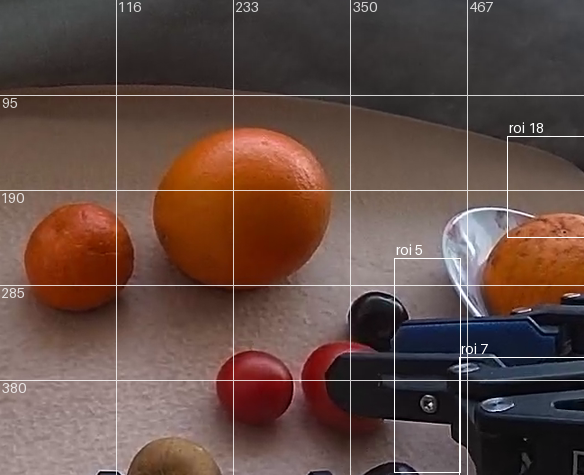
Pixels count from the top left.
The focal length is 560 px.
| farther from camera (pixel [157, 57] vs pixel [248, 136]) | pixel [157, 57] |
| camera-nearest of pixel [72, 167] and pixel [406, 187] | pixel [72, 167] |
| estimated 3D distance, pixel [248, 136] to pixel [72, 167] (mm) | 109 |
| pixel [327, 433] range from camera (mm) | 177 |
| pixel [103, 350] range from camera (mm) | 180 |
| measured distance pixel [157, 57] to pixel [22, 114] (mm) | 88 |
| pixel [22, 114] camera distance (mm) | 298 |
